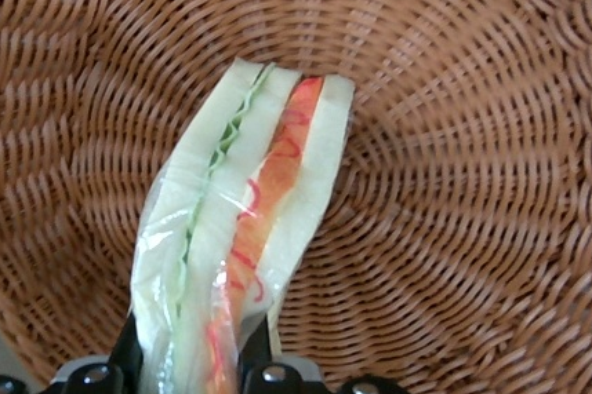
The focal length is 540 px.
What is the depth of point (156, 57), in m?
0.23
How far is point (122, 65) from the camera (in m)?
0.23
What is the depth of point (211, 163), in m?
0.17
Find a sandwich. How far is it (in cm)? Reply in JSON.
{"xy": [244, 196], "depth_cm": 15.9}
